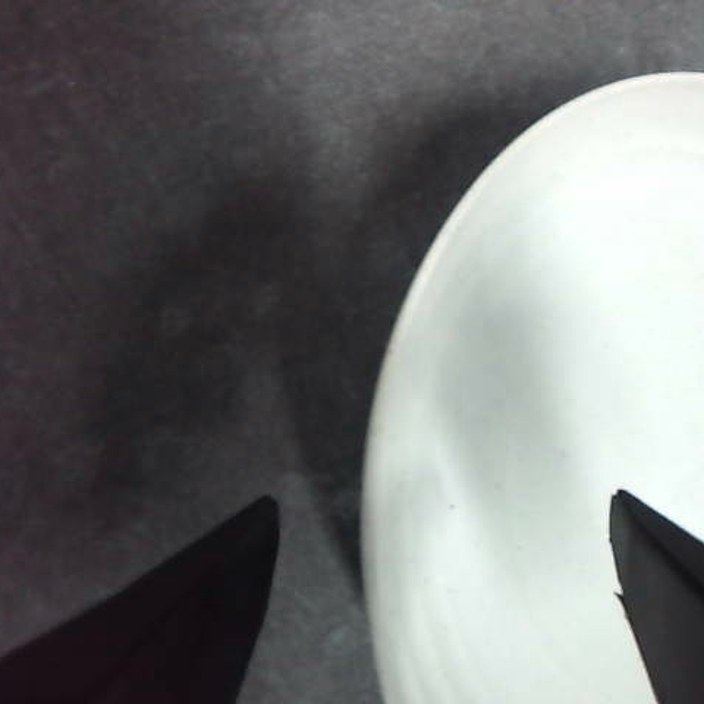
From the fingertips, the distance to the white plate located at column 656, row 308 comes to 3.9 inches.
